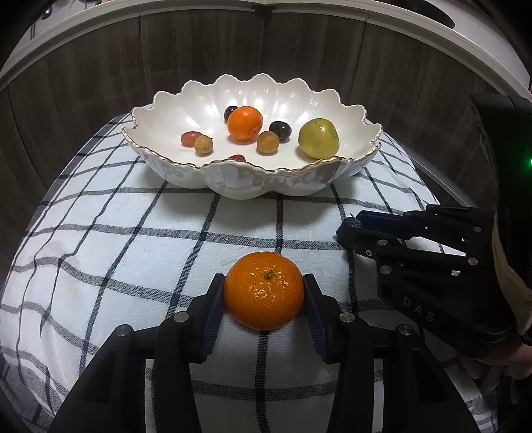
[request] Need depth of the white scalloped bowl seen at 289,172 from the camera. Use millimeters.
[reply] approximately 123 mm
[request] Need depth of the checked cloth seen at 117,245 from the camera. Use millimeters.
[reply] approximately 143 mm
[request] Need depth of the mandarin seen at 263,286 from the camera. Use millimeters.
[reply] approximately 97 mm
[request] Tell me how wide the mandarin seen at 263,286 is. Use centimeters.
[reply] approximately 4.2 cm
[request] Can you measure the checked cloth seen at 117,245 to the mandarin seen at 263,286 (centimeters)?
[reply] approximately 13.4 cm
